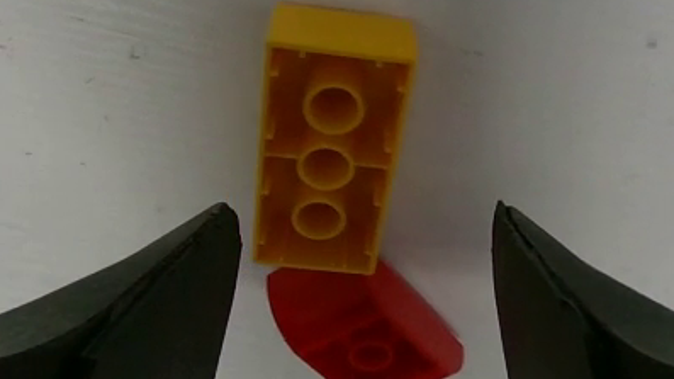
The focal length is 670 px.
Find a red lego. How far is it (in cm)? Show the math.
Location: (364, 332)
Opposite edges: (317, 369), (405, 281)
Size in pixels = √((405 - 317)² + (369 - 281)²) = 124 px
Physical size ≈ 3.6 cm
Distance from the camera = focal length · physical size / size in pixels = 670 · 3.6 / 124 = 19.5 cm
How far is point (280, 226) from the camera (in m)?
0.167
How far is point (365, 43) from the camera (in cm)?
14.1
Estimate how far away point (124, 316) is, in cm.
8.6
